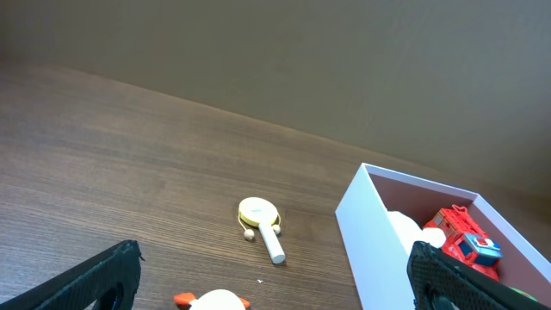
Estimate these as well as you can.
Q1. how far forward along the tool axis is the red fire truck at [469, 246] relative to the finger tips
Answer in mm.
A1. 182 mm along the approach axis.

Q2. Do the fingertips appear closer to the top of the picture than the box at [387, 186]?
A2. No.

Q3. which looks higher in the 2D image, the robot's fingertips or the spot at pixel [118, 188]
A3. The spot at pixel [118, 188] is higher in the 2D image.

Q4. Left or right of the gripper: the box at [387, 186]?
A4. For the box at [387, 186], it's right.

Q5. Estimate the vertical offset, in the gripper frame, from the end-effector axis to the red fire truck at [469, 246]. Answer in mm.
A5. The gripper should go 175 mm down.

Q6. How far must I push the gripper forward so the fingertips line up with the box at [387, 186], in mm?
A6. Roughly 262 mm ahead of the tips.

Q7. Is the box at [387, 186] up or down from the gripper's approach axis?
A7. The gripper should go down.

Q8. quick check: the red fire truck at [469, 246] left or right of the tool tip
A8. Easy: right.

